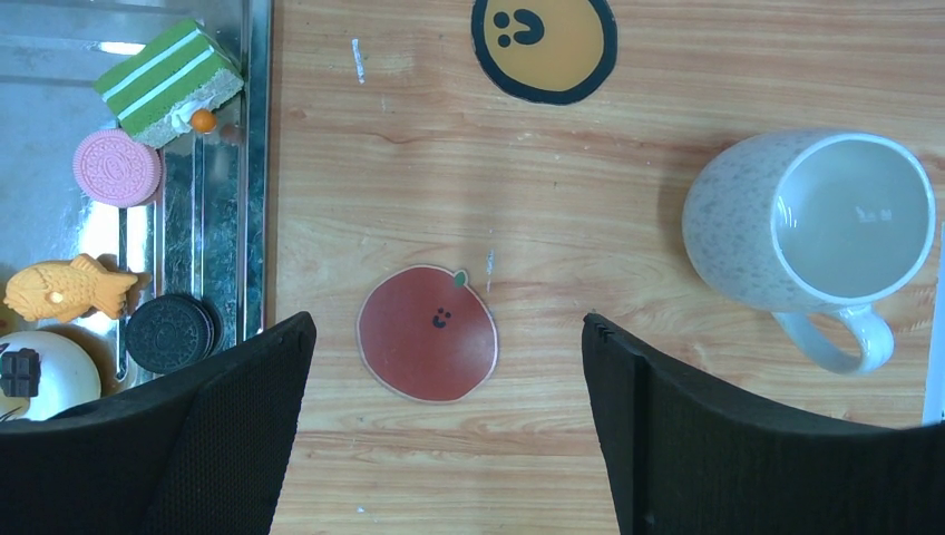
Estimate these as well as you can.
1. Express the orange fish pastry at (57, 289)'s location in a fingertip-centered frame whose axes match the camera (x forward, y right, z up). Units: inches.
(4.5, -8.8, 0.2)
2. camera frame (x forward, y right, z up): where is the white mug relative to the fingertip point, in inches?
(5.1, 8.1, 2.0)
